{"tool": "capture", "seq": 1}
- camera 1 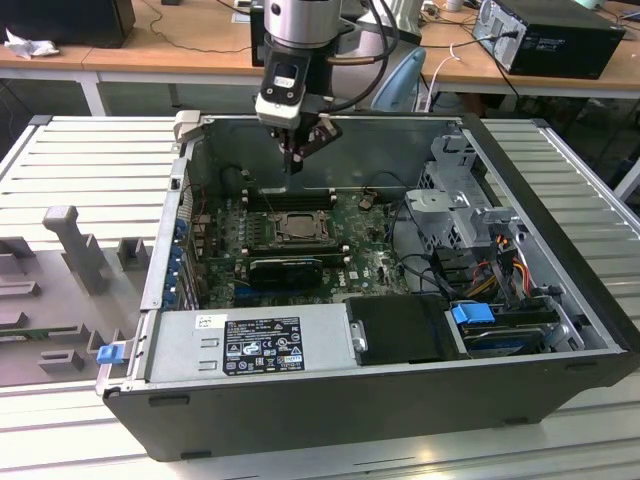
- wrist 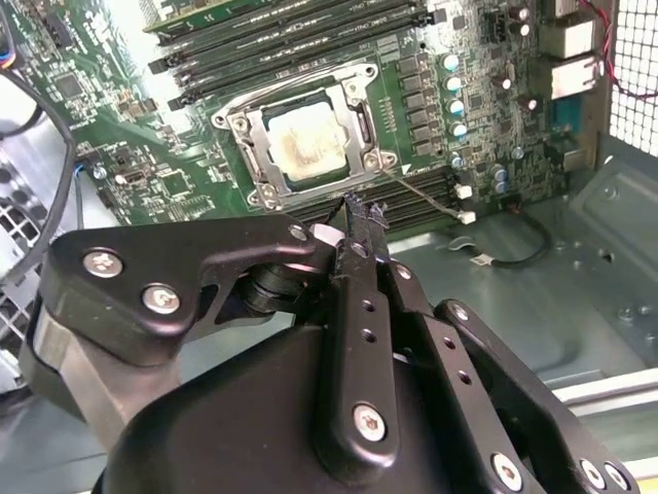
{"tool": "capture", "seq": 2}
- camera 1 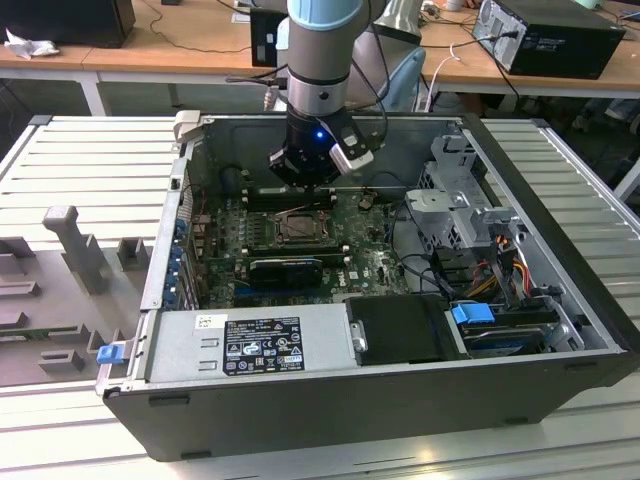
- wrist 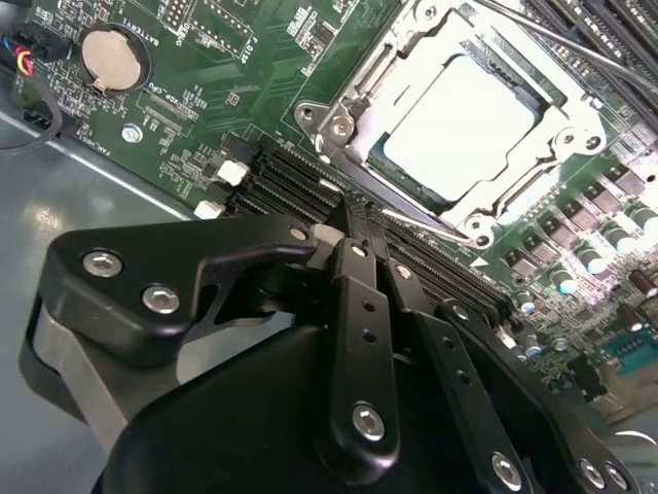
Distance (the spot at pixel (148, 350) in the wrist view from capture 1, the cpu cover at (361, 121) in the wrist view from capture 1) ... 20.7 centimetres.
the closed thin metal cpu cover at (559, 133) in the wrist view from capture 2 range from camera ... 14.6 centimetres.
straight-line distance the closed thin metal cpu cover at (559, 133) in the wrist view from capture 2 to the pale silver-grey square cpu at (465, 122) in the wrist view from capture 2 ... 3.5 centimetres.
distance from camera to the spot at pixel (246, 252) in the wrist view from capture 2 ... 9.4 centimetres.
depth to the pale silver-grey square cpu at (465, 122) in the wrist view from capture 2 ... 14.4 centimetres.
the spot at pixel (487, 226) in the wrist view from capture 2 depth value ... 17.2 centimetres.
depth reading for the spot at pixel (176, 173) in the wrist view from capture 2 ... 16.9 centimetres.
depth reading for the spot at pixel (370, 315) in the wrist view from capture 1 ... 9.0 centimetres.
